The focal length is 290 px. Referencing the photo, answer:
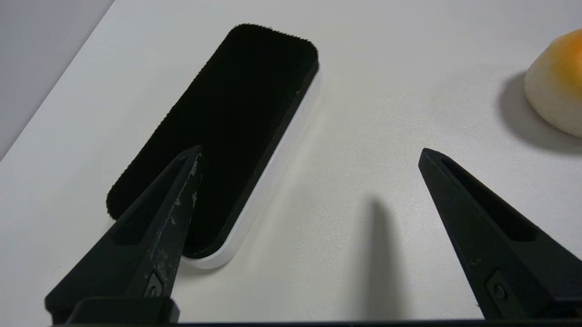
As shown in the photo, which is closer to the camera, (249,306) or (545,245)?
(545,245)

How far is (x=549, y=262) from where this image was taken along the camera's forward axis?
0.067 m

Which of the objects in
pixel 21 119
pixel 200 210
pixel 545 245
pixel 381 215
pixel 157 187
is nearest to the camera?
pixel 545 245

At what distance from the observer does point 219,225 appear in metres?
0.120

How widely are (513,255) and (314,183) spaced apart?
0.094 m

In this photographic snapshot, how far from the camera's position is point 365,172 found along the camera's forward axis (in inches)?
6.13

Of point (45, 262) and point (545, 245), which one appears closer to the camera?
point (545, 245)

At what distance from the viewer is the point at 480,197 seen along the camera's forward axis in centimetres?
8.9

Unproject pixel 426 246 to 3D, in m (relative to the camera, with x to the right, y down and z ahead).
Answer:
(0.066, 0.040, 0.139)

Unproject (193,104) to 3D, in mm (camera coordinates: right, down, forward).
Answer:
(-47, -28, 147)

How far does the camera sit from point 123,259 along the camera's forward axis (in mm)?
69

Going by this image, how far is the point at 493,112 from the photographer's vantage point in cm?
16.8

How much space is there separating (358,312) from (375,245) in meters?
0.031

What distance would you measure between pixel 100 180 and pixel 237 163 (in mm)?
86

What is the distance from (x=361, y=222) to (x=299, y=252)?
3.4 centimetres

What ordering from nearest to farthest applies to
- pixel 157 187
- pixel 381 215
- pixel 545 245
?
1. pixel 545 245
2. pixel 157 187
3. pixel 381 215

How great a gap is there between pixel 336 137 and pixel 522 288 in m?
0.110

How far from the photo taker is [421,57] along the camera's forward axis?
18.7 centimetres

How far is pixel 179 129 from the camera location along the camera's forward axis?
5.54 inches

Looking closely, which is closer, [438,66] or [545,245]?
[545,245]

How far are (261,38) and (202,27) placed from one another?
0.071 meters

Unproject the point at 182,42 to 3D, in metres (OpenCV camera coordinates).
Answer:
(-0.073, -0.082, 0.201)

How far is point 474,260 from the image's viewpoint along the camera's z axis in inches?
3.35
